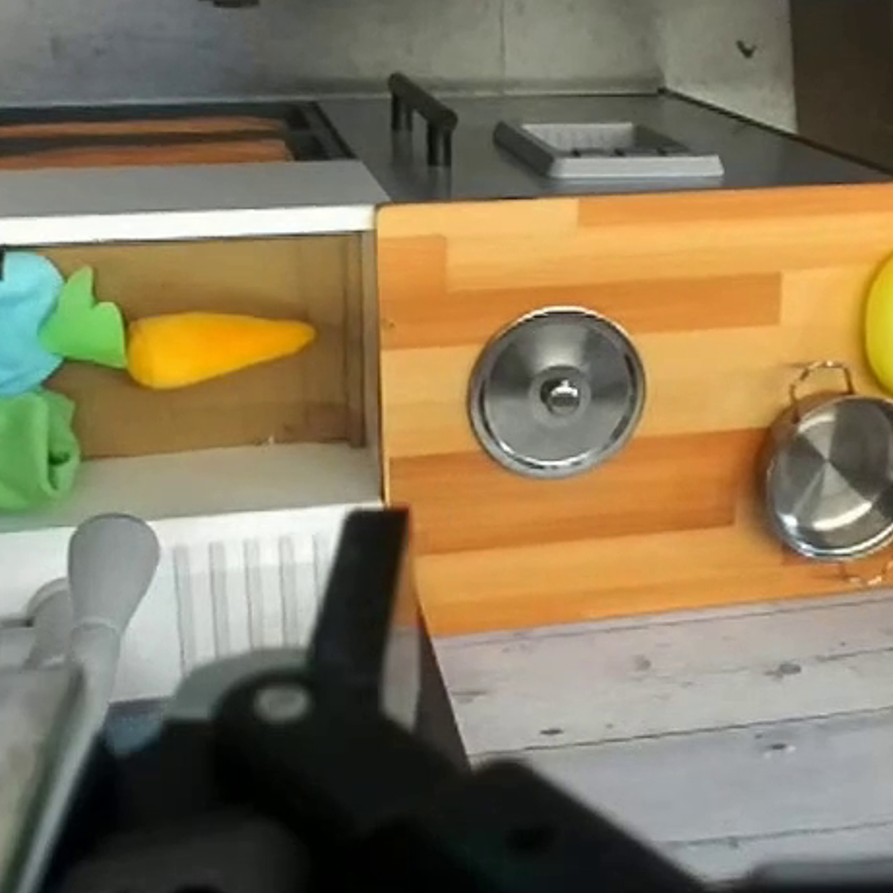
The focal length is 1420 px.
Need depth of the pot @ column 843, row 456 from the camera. I'd estimate 846 millimeters.
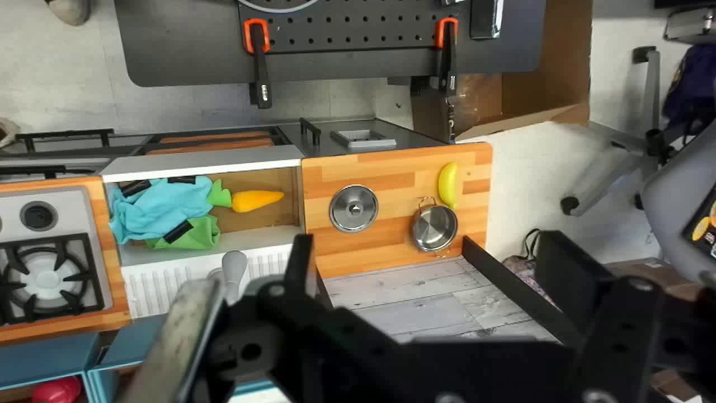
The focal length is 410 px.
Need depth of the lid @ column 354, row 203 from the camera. I'd estimate 805 millimeters.
